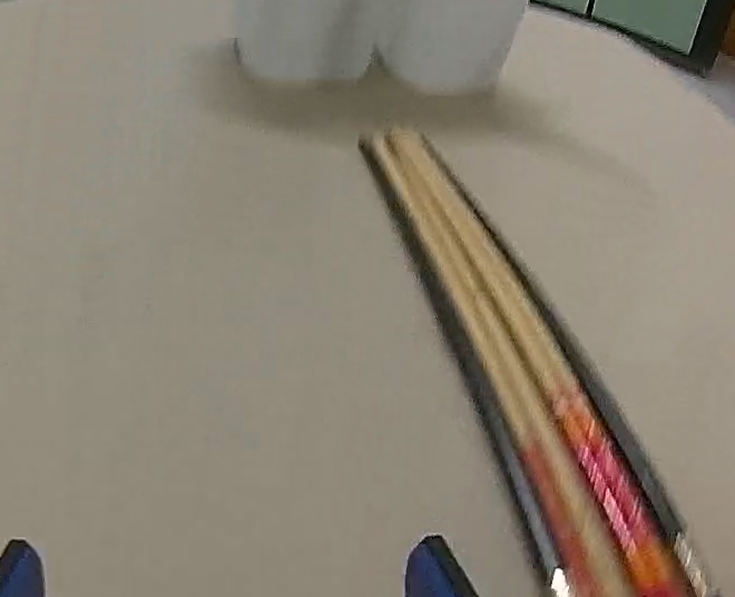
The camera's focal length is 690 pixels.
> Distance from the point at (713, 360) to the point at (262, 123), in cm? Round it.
21
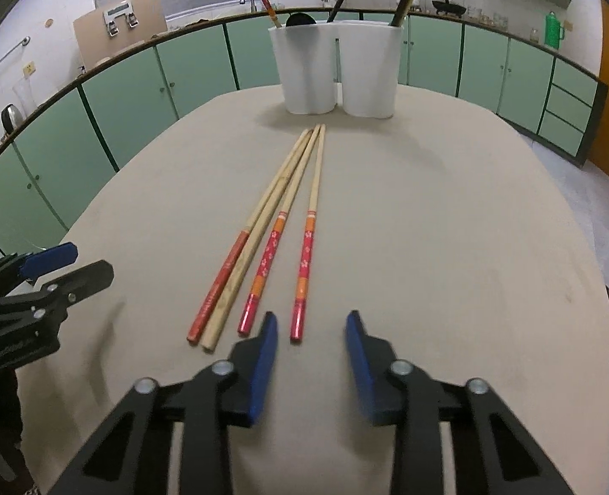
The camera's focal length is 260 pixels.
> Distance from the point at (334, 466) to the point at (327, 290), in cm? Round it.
9
